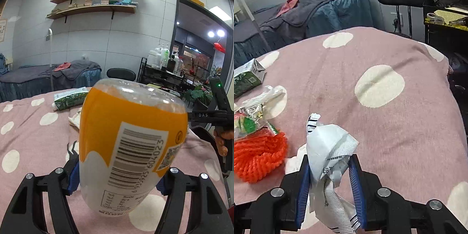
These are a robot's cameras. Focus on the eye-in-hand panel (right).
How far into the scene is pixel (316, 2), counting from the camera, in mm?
695 mm
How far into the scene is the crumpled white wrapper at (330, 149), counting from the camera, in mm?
112 mm
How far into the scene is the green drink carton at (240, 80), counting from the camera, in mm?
312 mm
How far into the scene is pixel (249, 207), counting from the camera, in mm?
67 mm
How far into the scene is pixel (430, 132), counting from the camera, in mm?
174 mm
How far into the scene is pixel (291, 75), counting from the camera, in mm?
314 mm
